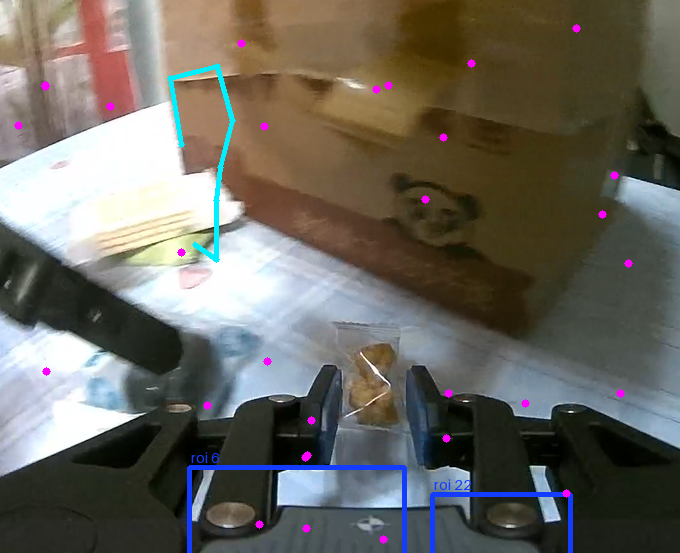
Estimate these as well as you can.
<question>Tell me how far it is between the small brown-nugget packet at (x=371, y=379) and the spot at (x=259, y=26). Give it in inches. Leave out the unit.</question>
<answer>7.3</answer>
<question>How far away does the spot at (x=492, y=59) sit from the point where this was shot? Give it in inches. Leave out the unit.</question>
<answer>6.0</answer>
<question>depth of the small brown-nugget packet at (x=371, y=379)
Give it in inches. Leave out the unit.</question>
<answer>5.4</answer>
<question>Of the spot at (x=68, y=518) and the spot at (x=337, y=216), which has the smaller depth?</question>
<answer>spot at (x=68, y=518)</answer>
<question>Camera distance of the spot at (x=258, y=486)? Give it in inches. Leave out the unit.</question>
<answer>2.6</answer>
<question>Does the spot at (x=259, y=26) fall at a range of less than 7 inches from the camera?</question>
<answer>no</answer>
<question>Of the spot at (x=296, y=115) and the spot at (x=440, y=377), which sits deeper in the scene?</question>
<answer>spot at (x=296, y=115)</answer>
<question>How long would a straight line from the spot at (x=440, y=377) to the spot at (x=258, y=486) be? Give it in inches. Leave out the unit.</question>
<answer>5.4</answer>
